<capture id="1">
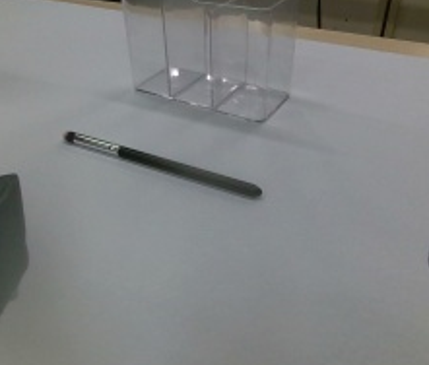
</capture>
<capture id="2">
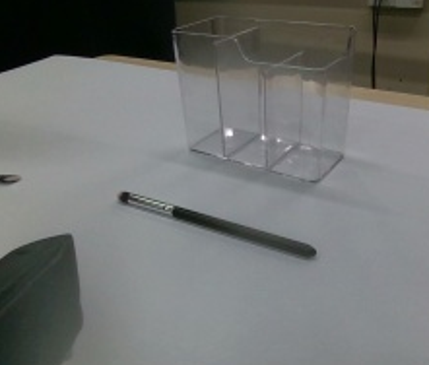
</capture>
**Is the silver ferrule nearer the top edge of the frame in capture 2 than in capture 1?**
No.

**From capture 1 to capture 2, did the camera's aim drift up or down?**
Up.

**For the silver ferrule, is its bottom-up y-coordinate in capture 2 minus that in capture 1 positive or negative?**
Negative.

